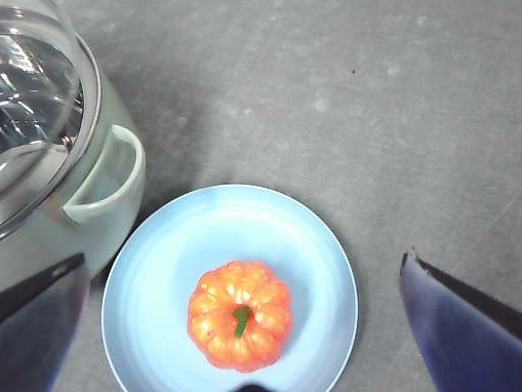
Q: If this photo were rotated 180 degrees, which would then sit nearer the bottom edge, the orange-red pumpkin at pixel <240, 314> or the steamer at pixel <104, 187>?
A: The steamer.
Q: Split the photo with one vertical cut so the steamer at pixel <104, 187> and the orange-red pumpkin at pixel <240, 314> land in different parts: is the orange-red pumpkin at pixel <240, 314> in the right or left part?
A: Right.
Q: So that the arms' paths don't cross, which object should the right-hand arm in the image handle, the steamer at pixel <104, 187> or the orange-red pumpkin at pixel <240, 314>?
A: The orange-red pumpkin.
